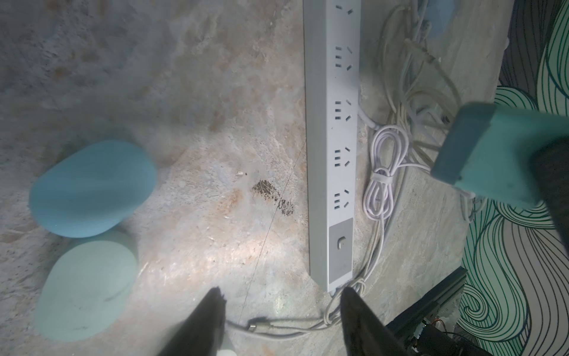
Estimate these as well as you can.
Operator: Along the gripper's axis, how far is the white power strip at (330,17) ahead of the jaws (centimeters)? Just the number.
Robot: 14.5
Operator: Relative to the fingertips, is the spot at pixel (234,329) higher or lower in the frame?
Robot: lower
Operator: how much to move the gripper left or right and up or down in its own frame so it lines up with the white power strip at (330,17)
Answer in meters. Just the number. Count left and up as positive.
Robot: -0.043, 0.127
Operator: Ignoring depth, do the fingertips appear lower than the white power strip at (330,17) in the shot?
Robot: yes
